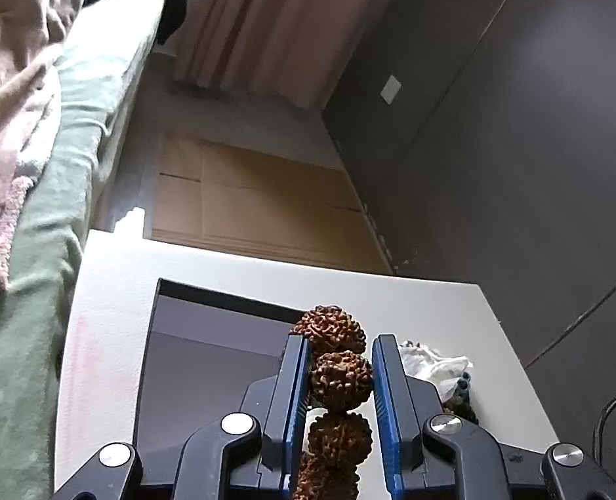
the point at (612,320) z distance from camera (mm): 570
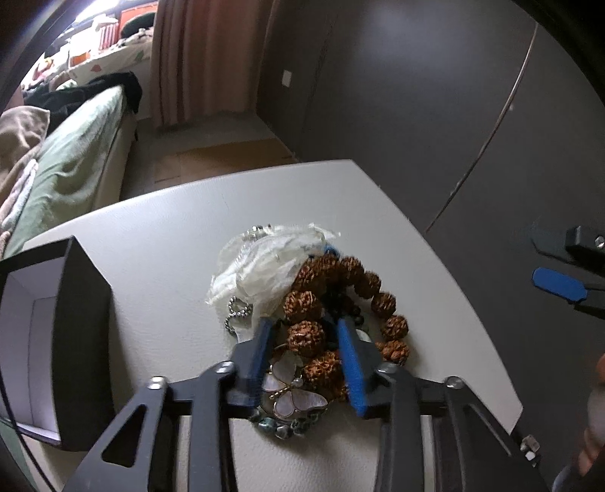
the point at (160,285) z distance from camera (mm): 141
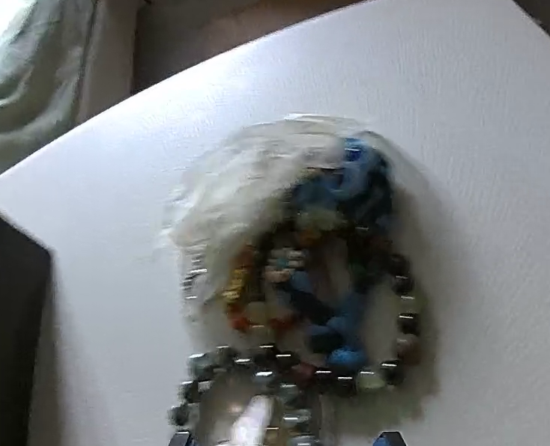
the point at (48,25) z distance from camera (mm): 651
